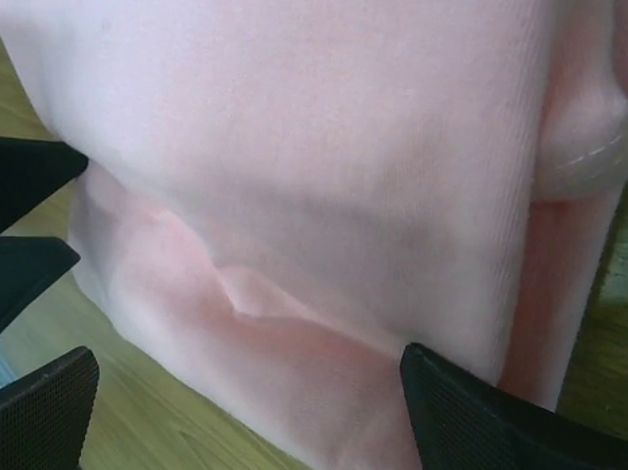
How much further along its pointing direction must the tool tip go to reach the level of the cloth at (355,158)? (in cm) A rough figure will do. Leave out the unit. 2
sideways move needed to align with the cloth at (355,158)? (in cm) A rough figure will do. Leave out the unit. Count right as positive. 3
